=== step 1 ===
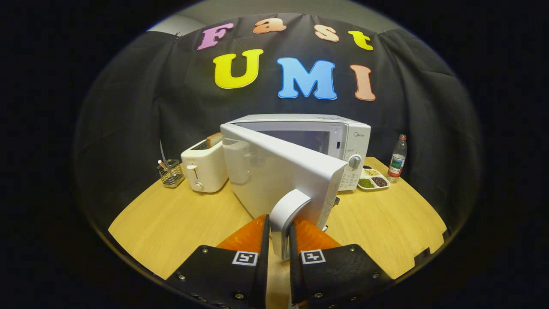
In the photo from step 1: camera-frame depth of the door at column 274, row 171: 6 inches
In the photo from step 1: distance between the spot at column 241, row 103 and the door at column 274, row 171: 28 inches
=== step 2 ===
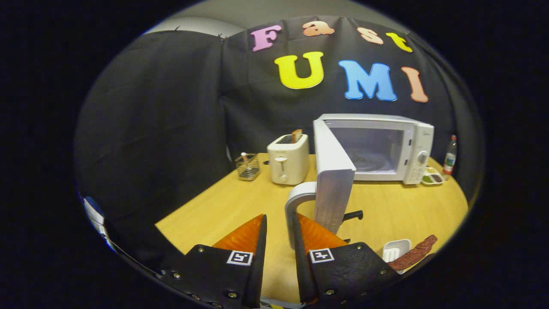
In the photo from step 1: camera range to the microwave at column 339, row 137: 13 inches
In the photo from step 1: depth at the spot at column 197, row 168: 15 inches
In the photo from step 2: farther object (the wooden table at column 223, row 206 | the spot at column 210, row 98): the spot at column 210, row 98
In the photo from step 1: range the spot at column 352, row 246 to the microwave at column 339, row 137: 13 inches
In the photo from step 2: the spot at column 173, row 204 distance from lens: 25 inches
